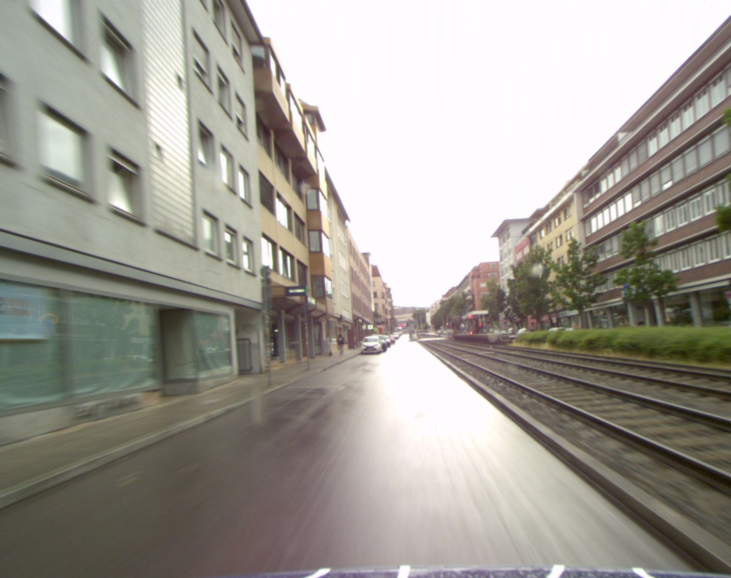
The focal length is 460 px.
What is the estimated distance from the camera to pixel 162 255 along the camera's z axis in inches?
474

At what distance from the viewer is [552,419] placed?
748cm

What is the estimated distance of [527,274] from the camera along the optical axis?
187 ft

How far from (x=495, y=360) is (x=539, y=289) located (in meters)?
39.6

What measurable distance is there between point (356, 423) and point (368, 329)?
62.6 meters

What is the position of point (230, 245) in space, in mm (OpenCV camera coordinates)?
(-4814, -1471, 17442)

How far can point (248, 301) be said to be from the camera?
17.8 meters

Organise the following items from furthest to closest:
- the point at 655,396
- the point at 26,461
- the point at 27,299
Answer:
1. the point at 655,396
2. the point at 27,299
3. the point at 26,461

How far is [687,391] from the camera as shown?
8.82 m

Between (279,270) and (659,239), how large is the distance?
980 inches

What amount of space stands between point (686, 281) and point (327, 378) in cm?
2708

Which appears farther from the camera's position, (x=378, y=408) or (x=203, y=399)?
(x=203, y=399)

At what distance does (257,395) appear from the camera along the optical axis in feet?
43.3

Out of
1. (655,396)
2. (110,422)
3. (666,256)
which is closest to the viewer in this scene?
(655,396)

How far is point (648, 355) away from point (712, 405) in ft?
29.0

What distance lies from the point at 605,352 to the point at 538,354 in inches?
195

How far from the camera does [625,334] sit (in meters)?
17.5

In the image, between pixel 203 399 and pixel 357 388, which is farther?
pixel 357 388

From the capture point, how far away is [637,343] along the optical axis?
16.0 m

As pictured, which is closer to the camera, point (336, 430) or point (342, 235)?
point (336, 430)

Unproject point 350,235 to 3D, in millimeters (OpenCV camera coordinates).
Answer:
(-1431, -6183, 56580)

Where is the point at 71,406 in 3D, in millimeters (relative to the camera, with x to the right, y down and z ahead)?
(-5241, 2153, 8549)

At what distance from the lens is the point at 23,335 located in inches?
309
